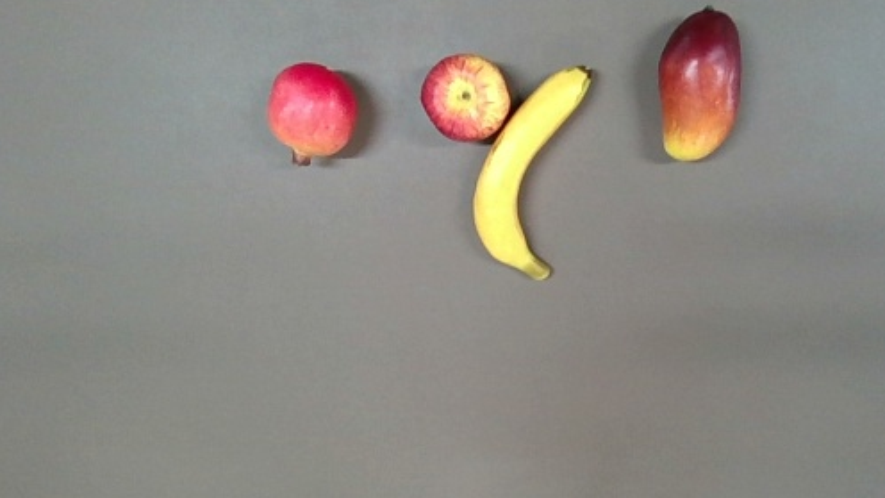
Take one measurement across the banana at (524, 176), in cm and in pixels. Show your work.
Real size ≈ 16.5 cm
Edges: (505, 265), (545, 80)
Apparent size = √((545 − 505)² + (265 − 80)²) = 189 px
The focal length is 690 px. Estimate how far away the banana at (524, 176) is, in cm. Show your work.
Distance = focal length × real size / apparent size = 690 × 16.5 / 189 = 60.2 cm
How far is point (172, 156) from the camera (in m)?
0.664
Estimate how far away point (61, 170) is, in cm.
67.7
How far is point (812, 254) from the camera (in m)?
0.630
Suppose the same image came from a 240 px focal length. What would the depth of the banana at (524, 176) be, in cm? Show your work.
Distance = focal length × real size / apparent size = 240 × 16.5 / 189 = 21.0 cm
